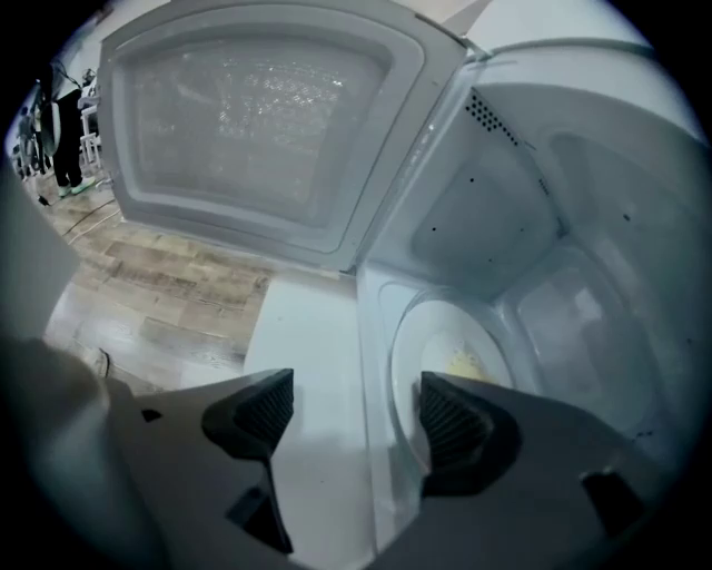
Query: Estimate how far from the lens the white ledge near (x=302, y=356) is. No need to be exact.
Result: 14 centimetres
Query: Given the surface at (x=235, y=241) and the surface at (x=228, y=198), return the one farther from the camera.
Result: The surface at (x=235, y=241)
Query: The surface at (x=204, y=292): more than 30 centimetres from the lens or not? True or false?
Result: True
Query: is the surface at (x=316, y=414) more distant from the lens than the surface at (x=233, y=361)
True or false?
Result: False
